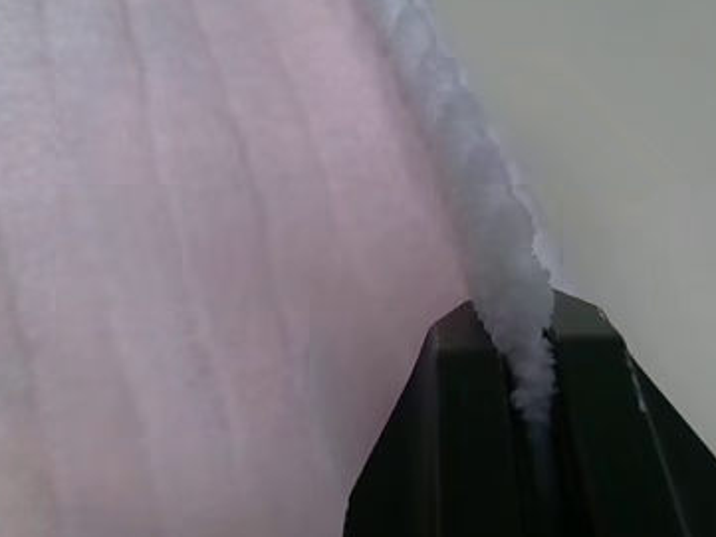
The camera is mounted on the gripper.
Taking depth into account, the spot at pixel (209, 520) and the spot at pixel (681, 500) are 2.9 inches apart.
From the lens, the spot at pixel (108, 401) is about 4.8 inches away.
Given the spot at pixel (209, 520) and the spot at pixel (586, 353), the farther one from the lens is the spot at pixel (209, 520).
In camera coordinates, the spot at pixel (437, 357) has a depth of 2.8 inches.
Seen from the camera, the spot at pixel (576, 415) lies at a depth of 2.5 inches.
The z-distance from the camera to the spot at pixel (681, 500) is 2.3 inches.
